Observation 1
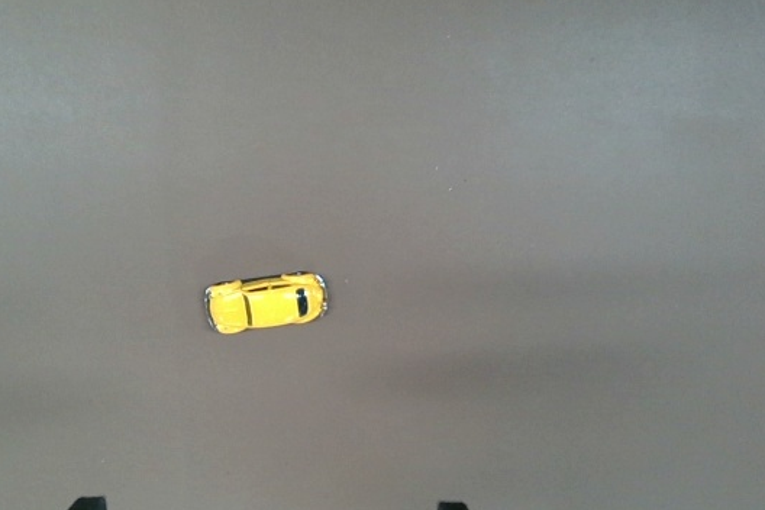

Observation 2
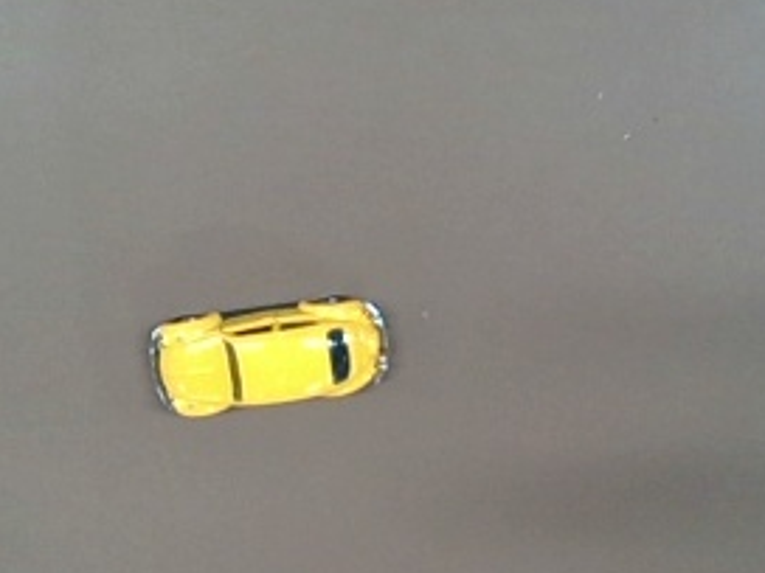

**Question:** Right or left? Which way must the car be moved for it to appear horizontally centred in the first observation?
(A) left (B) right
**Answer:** (B)

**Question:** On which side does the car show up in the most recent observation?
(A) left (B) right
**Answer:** (A)

